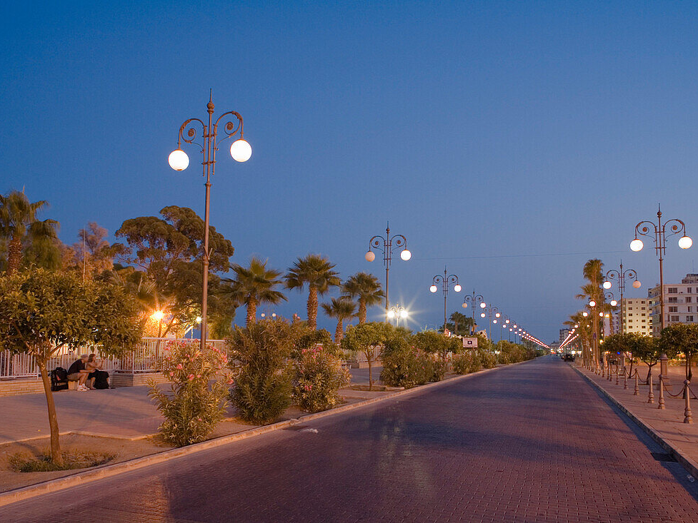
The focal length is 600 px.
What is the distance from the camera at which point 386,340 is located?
23135 millimetres

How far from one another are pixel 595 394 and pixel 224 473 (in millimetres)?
20268

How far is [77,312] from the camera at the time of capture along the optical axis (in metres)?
7.77

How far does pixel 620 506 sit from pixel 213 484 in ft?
15.8

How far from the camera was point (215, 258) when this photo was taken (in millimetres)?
49833

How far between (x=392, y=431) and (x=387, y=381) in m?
12.3

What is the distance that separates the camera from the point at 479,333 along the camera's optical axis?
5652 centimetres

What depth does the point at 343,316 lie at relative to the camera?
47216 mm

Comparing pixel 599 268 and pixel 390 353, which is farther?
pixel 599 268

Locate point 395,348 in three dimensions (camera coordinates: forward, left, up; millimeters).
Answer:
(24091, -1866, -3513)

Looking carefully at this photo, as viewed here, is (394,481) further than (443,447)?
No

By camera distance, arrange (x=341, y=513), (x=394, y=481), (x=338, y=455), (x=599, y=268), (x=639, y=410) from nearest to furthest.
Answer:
(x=341, y=513) → (x=394, y=481) → (x=338, y=455) → (x=639, y=410) → (x=599, y=268)

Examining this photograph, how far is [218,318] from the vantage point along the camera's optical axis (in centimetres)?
4643

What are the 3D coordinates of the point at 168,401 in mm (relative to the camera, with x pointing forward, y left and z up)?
(10432, 3148, -2449)

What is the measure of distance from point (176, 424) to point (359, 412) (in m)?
6.89

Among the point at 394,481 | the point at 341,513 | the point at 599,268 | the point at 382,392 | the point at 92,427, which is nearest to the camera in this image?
the point at 341,513

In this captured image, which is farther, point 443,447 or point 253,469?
point 443,447

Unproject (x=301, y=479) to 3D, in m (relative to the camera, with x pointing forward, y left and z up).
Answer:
(7.76, 0.61, -2.84)

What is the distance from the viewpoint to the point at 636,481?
319 inches

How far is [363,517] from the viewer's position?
238 inches

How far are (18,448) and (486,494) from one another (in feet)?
23.6

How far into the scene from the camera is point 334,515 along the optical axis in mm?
6120

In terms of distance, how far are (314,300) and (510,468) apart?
29.8 metres
